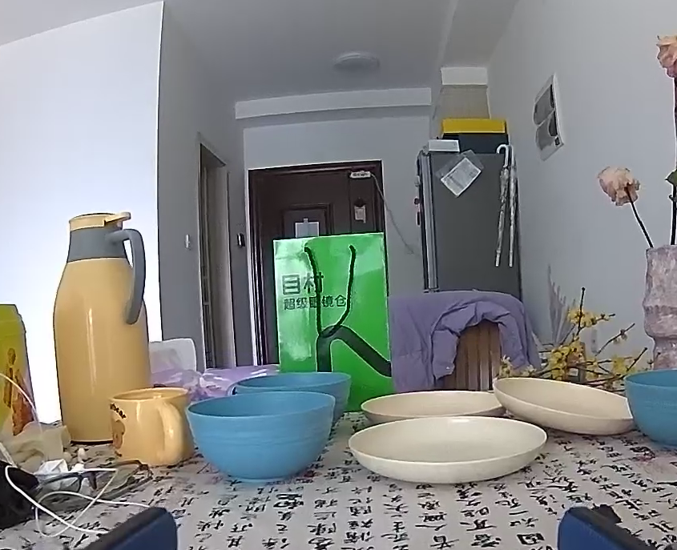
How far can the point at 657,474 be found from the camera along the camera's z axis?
17.61 inches

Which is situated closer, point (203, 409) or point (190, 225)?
point (203, 409)

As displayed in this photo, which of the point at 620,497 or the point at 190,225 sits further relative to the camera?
the point at 190,225

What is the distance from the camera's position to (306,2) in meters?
3.267

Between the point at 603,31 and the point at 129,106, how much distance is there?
2363 mm

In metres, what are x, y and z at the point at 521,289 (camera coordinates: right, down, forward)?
(1.047, 0.067, 3.343)

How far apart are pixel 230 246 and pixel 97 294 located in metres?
3.901

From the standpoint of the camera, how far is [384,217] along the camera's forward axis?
201.28 inches

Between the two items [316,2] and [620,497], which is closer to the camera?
[620,497]

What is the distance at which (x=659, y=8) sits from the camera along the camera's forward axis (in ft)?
4.636

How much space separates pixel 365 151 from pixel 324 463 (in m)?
4.689

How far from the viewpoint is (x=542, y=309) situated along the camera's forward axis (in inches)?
114.16

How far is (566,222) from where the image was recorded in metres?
2.479

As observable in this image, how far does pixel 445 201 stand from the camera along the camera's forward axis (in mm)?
3407

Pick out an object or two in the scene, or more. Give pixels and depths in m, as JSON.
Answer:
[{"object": "green bag", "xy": [332, 313], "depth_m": 0.882}, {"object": "blue bowl", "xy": [260, 433], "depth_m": 0.491}]

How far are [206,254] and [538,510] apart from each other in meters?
3.863

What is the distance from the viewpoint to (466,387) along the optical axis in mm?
1459

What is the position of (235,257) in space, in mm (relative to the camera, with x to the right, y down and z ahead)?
(-835, -153, 4821)
